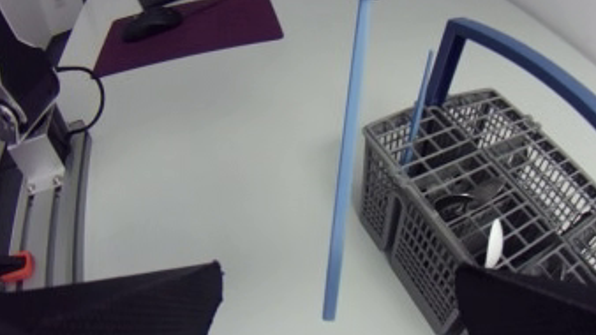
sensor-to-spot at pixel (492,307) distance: 3 inches.
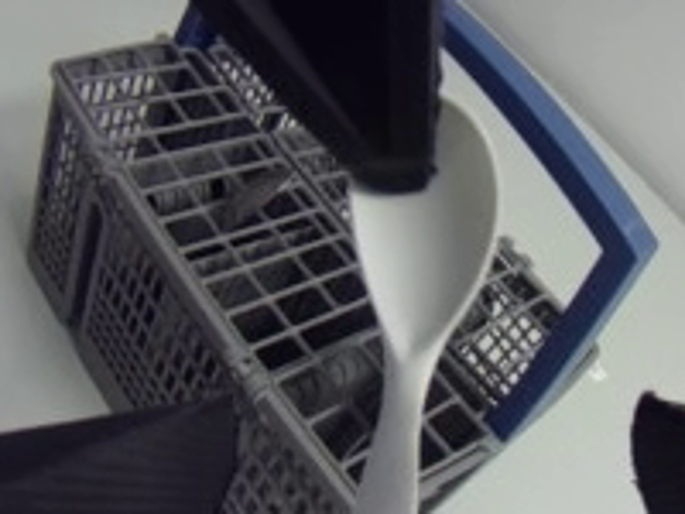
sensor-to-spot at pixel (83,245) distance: 12 inches.
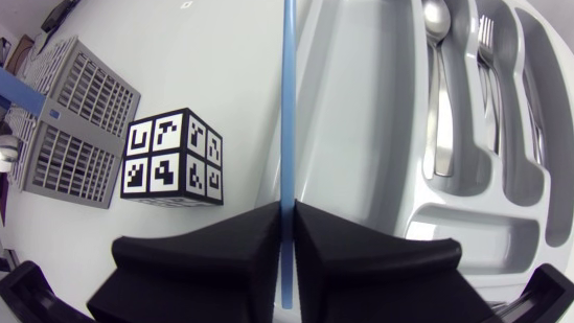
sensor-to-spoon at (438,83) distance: 7 inches.
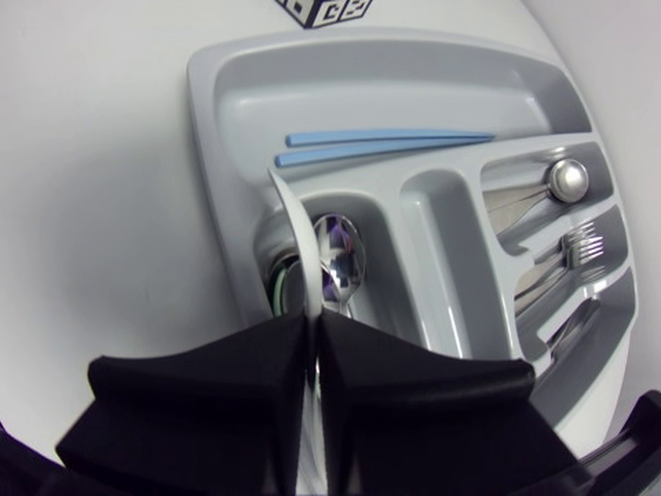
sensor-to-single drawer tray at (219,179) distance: 5 inches.
